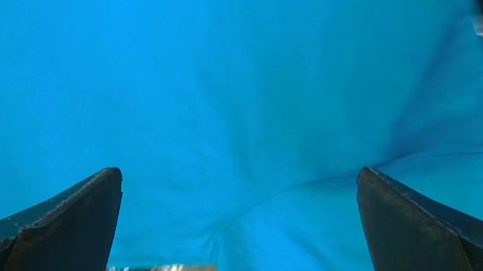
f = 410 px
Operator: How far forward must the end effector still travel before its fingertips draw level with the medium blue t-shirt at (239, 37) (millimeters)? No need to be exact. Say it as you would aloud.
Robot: One hundred fifty-six millimetres.
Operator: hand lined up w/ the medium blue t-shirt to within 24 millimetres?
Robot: No.
